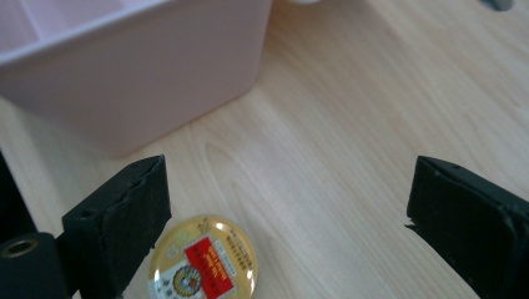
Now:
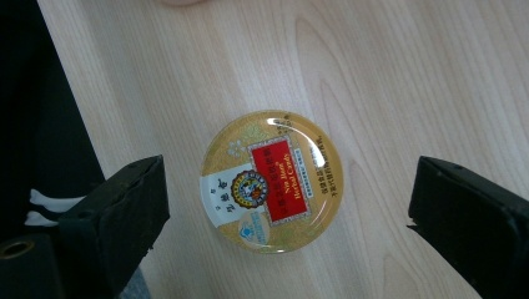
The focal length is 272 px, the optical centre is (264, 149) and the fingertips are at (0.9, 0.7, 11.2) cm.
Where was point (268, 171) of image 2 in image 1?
[199, 263]
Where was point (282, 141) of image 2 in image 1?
[205, 238]
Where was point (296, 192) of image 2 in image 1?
[222, 274]
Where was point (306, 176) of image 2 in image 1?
[228, 259]
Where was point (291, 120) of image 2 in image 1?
[208, 220]
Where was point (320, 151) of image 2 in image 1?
[234, 238]
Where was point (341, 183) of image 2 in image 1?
[254, 258]
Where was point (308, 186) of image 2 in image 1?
[231, 267]
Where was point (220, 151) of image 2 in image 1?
[160, 257]
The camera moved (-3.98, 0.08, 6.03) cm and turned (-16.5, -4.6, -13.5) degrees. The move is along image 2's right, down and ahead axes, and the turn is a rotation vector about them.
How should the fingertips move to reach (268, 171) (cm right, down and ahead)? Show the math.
Match in image 1: (199, 263)
Lens distortion: small
Corrected for the turn = (199, 263) rotated by (16.5, 4.6, 13.5) degrees = (211, 164)
Shift in x = 211 − 268 = -57 px
Pixels from centre = 211 − 264 = -53 px
Depth = (focal length × move right − pixels from centre × move ahead) ÷ shift = (272 × (-3.98) − (-53) × 6.03) ÷ (-57) = (-1082.56 − (-319.59)) ÷ (-57) = -762.97 ÷ (-57) = 13.4 cm
Right of the camera = (x − centre x) × depth ÷ focal length = (268 − 264) × 13.4 ÷ 272 = 0.2 cm
Down from the camera = (y − centre y) × depth ÷ focal length = (171 − 149) × 13.4 ÷ 272 = 1.1 cm
From the fingertips = (right, down, depth) − fingertips = (0.2, 1.1, 13.4) − (0.9, 0.7, 11.2) = (-0.7, 0.4, 2.2) cm
Between the fingers? no
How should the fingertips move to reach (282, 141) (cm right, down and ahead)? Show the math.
Match in image 1: (205, 238)
Lens distortion: small
Corrected for the turn = (205, 238) rotated by (16.5, 4.6, 13.5) degrees = (220, 144)
Shift in x = 220 − 282 = -62 px
Pixels from centre = 220 − 264 = -44 px
Depth = (focal length × move right − pixels from centre × move ahead) ÷ shift = (272 × (-3.98) − (-44) × 6.03) ÷ (-62) = (-1082.56 − (-265.32)) ÷ (-62) = -817.24 ÷ (-62) = 13.2 cm
Right of the camera = (x − centre x) × depth ÷ focal length = (282 − 264) × 13.2 ÷ 272 = 0.9 cm
Down from the camera = (y − centre y) × depth ÷ focal length = (141 − 149) × 13.2 ÷ 272 = -0.4 cm
From the fingertips = (right, down, depth) − fingertips = (0.9, -0.4, 13.2) − (0.9, 0.7, 11.2) = (0.0, -1.1, 2.0) cm
Between the fingers? no
